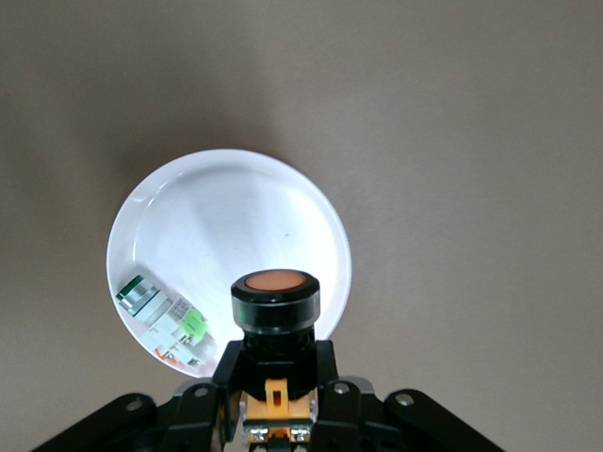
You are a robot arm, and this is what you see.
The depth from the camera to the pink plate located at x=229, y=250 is 29.1 cm.
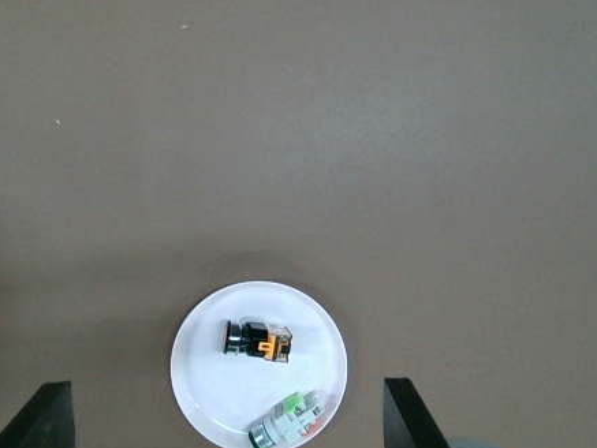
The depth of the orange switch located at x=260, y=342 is 53.2 cm.
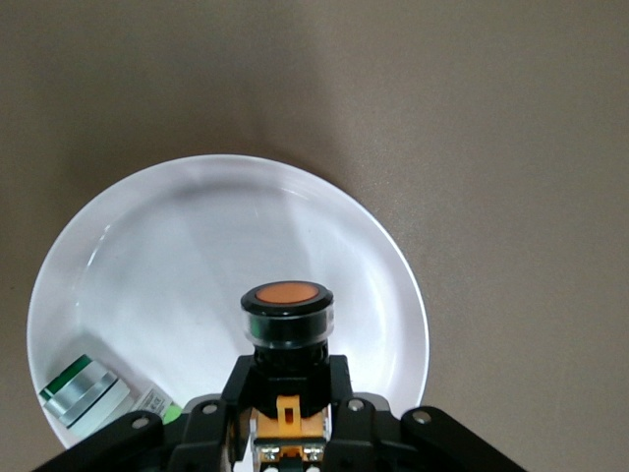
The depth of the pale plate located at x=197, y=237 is 18.2 cm.
